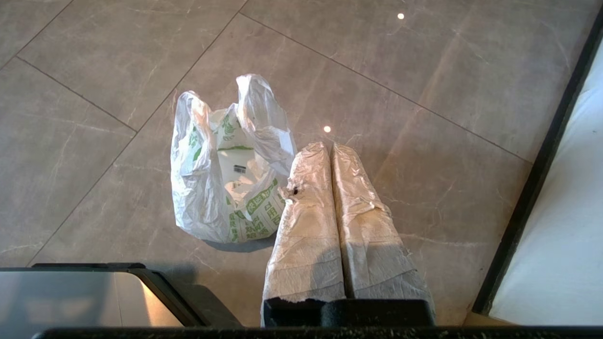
Q: Is pixel (191, 225) in front of pixel (476, 260), as seen from the camera? Yes or no?
A: yes
Q: Is pixel (423, 260) more in the foreground than pixel (19, 286)? Yes or no?
A: no
Q: How far from the camera would you say pixel (315, 132) is?
A: 73.0 cm
